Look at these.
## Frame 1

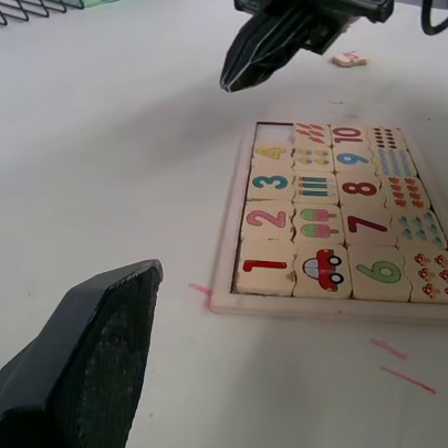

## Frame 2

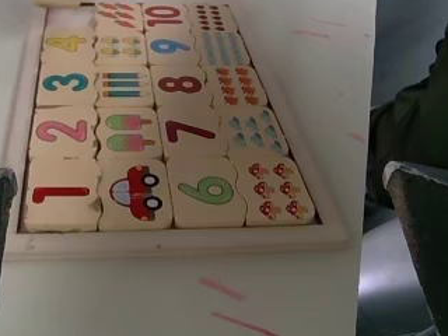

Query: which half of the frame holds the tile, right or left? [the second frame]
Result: Left.
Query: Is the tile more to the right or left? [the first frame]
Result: Right.
